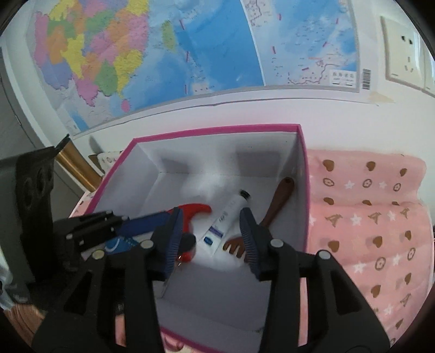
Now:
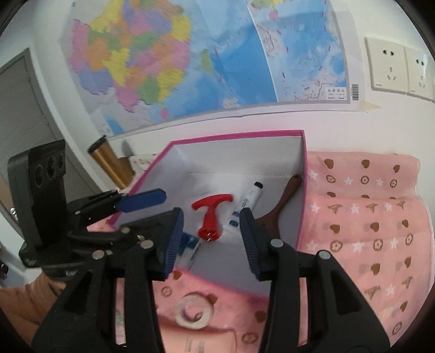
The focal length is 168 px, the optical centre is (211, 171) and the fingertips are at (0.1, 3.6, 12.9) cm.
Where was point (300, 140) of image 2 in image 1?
[295, 137]
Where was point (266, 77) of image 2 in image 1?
[250, 52]
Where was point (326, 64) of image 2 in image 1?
[332, 40]
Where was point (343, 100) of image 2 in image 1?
[351, 88]
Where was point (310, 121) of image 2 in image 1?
[307, 111]
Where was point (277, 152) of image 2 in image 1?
[264, 150]
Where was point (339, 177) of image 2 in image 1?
[339, 181]
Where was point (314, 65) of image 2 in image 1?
[316, 39]
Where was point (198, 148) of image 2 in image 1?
[165, 146]
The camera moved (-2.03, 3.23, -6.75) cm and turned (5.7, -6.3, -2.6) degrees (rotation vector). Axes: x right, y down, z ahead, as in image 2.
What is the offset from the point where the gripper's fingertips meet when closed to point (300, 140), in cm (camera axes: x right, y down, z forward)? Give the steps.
Same point in image 1: (295, 137)
Lens distortion: too large to triangulate
Depth by eye ≈ 24.8 cm
Right of the camera ≈ 14.7 cm
Down from the camera ≈ -5.2 cm
Offset = (right, down, depth) - fingertips = (14.7, -5.2, 24.8) - (0.1, 3.6, 12.9) = (14.6, -8.8, 11.9) cm
Between the fingers? no
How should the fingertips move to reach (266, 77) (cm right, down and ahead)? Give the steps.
Same point in image 1: (250, 52)
Lens distortion: too large to triangulate
Depth by eye ≈ 23.2 cm
Right of the camera ≈ 9.0 cm
Down from the camera ≈ -15.4 cm
Offset = (right, down, depth) - fingertips = (9.0, -15.4, 23.2) - (0.1, 3.6, 12.9) = (8.9, -19.0, 10.3) cm
Between the fingers? no
